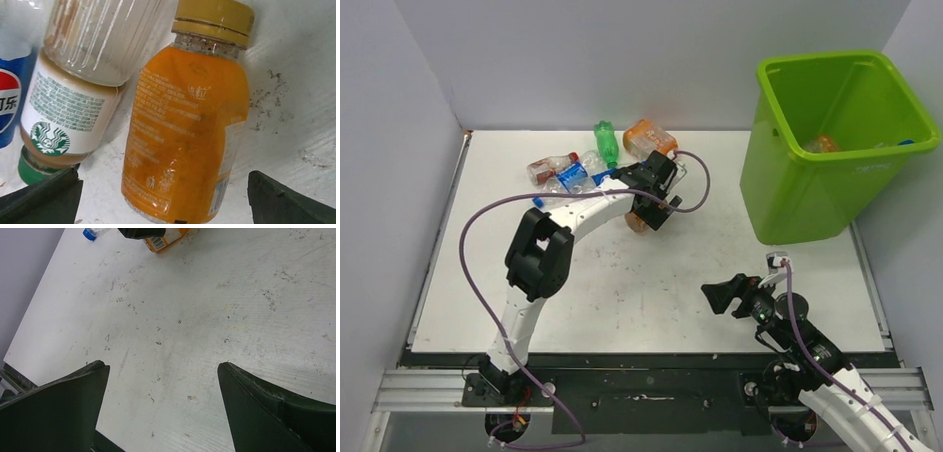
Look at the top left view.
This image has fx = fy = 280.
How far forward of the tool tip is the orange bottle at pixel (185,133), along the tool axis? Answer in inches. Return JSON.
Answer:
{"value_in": 0.3}
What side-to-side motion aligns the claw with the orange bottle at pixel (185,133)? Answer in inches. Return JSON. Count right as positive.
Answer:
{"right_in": 0.4}
